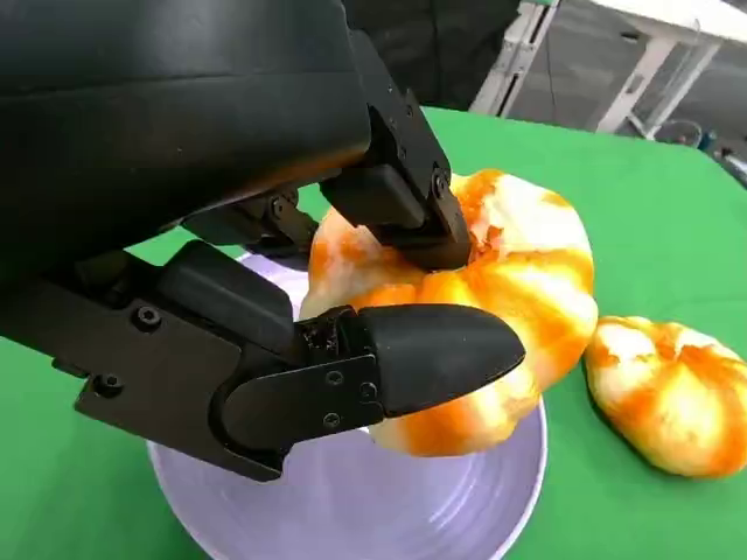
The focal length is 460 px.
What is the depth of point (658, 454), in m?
0.250
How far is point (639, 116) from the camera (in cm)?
244.5
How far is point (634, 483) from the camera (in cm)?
25.4
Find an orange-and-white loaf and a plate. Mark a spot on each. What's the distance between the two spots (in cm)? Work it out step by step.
Orange-and-white loaf: at (668, 384), depth ≈ 25.1 cm
Plate: at (351, 498), depth ≈ 21.0 cm
Difference in the image plane ≈ 17.7 cm
Depth difference = 25.1 - 21.0 = 4.1 cm
Distance = √(difference in the image plane² + depth difference²) = √(17.7² + 4.1²) = 18.2 cm
